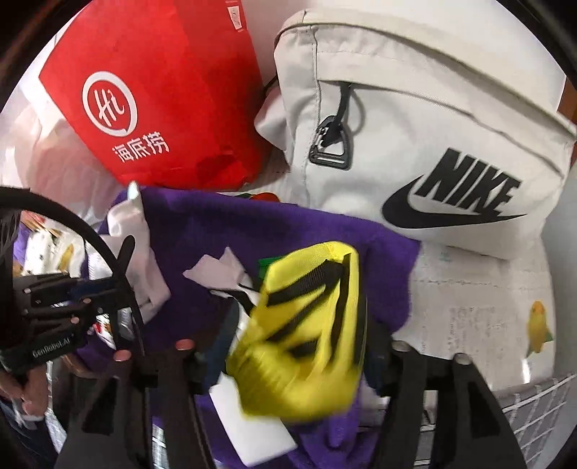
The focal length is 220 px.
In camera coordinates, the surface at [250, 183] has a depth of 0.246 metres.
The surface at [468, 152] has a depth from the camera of 0.106 metres.
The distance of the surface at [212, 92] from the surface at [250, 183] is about 0.121 metres.
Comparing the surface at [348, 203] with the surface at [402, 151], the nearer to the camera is the surface at [402, 151].
